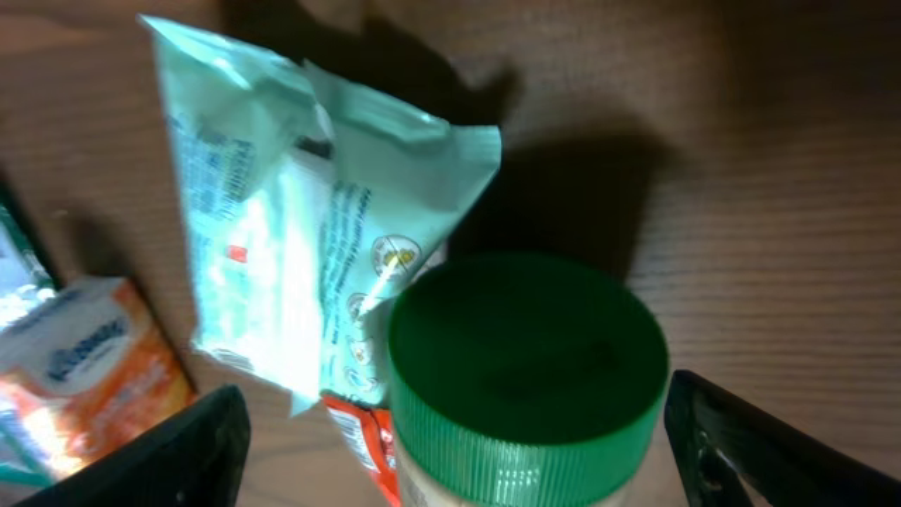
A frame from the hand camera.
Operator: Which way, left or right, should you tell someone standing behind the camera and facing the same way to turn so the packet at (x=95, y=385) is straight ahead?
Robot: left
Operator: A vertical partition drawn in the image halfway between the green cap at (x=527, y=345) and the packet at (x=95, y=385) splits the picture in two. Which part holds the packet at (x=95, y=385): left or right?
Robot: left
